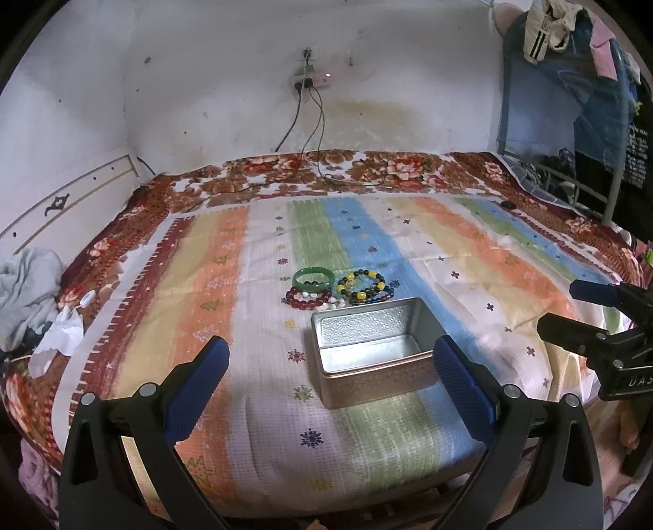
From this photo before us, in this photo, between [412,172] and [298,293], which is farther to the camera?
[412,172]

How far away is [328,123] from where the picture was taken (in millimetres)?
1071

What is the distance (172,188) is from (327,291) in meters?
0.915

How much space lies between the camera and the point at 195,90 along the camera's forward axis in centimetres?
84.3

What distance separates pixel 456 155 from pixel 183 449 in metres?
1.505

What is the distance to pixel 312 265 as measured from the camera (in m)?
0.494

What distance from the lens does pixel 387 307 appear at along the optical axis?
0.306 meters

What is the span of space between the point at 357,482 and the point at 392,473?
1.47 inches

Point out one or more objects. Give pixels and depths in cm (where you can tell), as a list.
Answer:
- green bangle (313,277)
- yellow-and-black beaded bracelet (362,285)
- floral blanket (347,171): 103.7 cm
- dark red beaded bracelet (307,299)

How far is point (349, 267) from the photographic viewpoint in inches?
19.19

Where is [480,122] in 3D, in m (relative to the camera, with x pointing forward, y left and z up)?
(1.125, -0.902, 0.887)

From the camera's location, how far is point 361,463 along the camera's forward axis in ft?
0.640

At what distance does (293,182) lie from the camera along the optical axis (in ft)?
3.128

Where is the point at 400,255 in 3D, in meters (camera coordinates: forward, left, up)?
(0.522, -0.148, 0.030)

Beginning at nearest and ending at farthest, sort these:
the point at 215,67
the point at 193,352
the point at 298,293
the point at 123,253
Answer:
the point at 193,352 → the point at 298,293 → the point at 123,253 → the point at 215,67

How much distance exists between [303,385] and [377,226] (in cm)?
46.4

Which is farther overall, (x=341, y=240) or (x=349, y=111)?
(x=349, y=111)

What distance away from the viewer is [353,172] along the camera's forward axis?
103.4 cm
